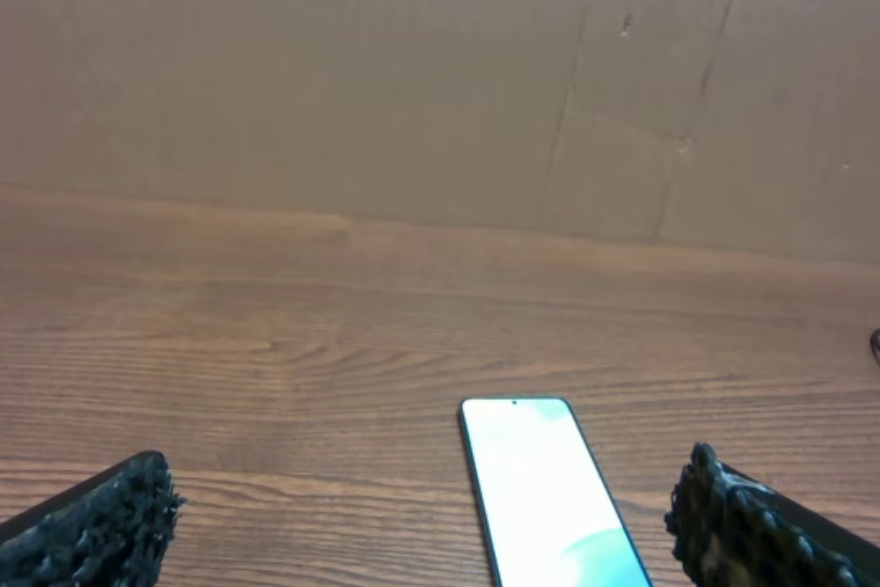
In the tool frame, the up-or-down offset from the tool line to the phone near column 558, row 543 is 160mm down.
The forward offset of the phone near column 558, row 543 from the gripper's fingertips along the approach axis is 115mm.
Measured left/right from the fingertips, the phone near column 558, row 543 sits 64mm right.
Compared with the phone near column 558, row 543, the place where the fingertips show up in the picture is higher.
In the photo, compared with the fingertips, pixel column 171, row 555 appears lower.
